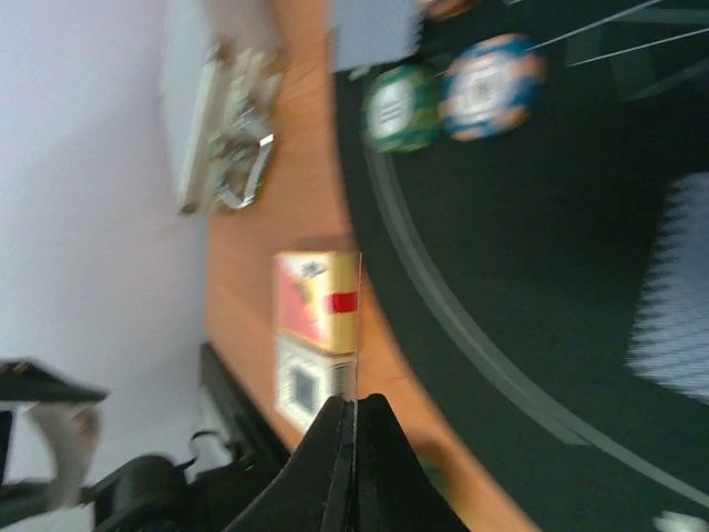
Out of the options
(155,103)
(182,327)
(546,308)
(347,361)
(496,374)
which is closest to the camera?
(546,308)

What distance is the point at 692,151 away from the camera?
12.5 cm

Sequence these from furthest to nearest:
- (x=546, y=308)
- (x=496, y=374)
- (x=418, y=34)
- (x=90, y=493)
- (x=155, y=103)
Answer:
(x=155, y=103) > (x=90, y=493) > (x=418, y=34) > (x=496, y=374) > (x=546, y=308)

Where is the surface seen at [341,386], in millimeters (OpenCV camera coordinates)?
(-9, 81, 291)

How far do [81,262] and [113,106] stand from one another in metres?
0.215

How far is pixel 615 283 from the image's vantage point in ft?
0.475

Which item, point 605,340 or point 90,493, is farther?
point 90,493

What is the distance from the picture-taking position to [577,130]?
0.154m

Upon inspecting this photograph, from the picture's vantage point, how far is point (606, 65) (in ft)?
0.475

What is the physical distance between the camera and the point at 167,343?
2.224 ft

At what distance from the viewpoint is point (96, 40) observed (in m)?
0.552

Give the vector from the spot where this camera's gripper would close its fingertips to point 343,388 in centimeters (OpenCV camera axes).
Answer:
(-0.9, 4.9, 19.7)

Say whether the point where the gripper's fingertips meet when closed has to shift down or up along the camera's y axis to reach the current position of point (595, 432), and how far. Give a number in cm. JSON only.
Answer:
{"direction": "down", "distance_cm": 2.5}

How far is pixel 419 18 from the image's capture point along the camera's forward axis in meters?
0.205

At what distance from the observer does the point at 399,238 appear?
0.244 m

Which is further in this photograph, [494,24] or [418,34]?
[418,34]

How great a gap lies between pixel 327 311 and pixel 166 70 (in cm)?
41.1

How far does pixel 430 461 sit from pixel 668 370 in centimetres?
13.4

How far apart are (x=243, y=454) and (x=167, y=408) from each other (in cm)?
28.2

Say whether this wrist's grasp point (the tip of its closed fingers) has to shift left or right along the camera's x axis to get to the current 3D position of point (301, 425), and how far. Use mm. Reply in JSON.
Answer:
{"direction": "left", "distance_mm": 40}

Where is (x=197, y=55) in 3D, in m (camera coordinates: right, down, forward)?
(-0.139, -0.185, 0.380)

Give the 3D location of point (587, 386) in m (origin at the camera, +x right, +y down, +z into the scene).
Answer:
(0.083, 0.043, 0.153)

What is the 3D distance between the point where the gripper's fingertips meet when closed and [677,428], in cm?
10.4

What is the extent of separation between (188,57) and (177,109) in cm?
7.1

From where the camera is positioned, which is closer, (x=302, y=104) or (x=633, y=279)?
(x=633, y=279)

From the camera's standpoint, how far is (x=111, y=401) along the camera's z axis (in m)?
0.651

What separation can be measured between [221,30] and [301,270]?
212mm
